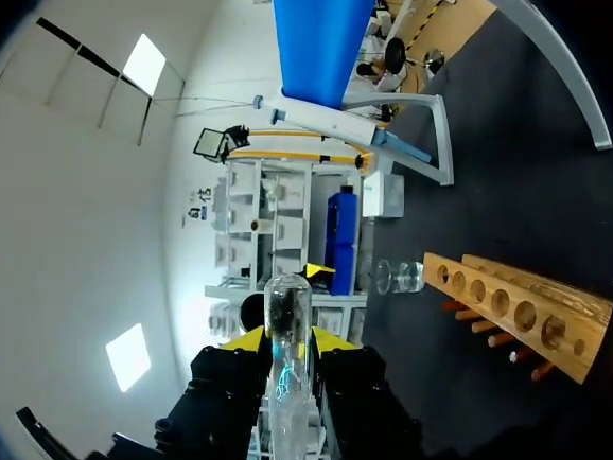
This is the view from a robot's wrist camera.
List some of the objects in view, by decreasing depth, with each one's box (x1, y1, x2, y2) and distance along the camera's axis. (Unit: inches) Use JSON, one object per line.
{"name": "white storage bin", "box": [208, 303, 242, 342], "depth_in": 78.8}
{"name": "white storage bin", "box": [215, 234, 252, 272], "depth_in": 77.1}
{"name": "white storage bin", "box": [317, 308, 343, 337], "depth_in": 76.5}
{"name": "metal shelving unit", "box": [205, 159, 367, 338], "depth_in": 74.4}
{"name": "white storage bin", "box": [273, 255, 303, 277], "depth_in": 74.3}
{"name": "white storage bin", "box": [228, 201, 256, 233], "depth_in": 73.2}
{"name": "white storage bin", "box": [227, 163, 259, 196], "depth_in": 70.6}
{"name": "blue storage bin", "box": [326, 243, 354, 296], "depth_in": 69.9}
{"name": "white storage bin", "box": [262, 175, 304, 210], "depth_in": 69.6}
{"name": "white storage bin", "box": [275, 215, 304, 250], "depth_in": 68.9}
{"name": "blue storage bin", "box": [326, 193, 358, 245], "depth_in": 67.7}
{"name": "white storage bin", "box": [363, 171, 404, 217], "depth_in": 18.1}

